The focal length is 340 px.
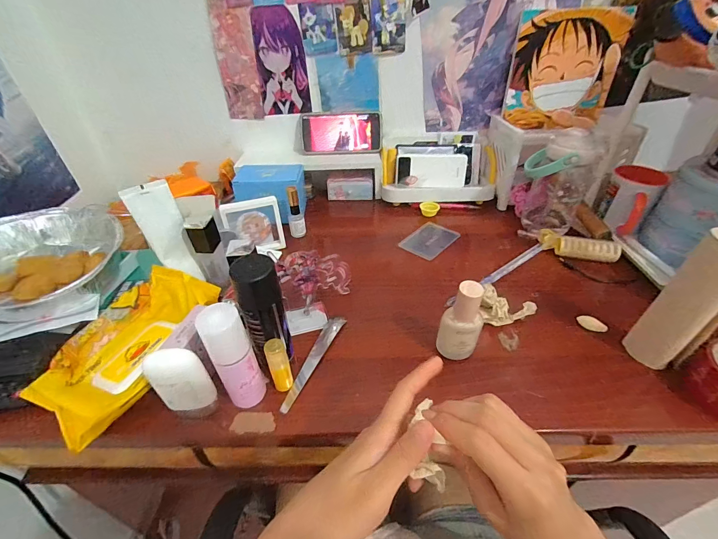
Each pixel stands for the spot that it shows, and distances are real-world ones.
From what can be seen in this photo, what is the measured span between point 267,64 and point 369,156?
257mm

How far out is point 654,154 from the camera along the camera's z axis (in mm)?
789

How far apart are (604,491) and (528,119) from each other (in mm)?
737

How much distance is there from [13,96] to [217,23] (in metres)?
0.341

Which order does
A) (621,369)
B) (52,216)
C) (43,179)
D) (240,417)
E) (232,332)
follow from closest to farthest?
(232,332) → (240,417) → (621,369) → (52,216) → (43,179)

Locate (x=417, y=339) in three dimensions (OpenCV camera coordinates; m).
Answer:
(0.075, 0.088, 0.426)

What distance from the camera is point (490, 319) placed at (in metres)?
0.443

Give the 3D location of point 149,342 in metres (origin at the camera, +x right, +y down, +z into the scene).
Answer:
(-0.248, 0.086, 0.399)

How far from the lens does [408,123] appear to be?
28.00 inches

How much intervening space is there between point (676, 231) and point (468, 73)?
1.469 feet

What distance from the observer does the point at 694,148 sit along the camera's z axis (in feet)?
2.322

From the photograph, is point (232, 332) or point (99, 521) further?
point (99, 521)

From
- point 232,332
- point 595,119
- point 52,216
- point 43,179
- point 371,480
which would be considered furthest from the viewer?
point 595,119

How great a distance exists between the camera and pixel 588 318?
0.439 m

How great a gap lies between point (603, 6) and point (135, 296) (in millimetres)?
880

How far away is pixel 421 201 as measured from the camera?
0.679 meters

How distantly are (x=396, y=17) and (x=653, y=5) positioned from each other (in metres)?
0.460

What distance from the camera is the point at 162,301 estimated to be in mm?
434

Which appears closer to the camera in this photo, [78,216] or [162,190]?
[162,190]

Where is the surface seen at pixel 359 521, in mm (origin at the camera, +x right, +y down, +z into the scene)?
(0, 149, 200)

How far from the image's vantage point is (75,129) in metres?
0.661

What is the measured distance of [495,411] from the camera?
219mm

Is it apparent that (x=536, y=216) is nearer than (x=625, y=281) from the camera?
No
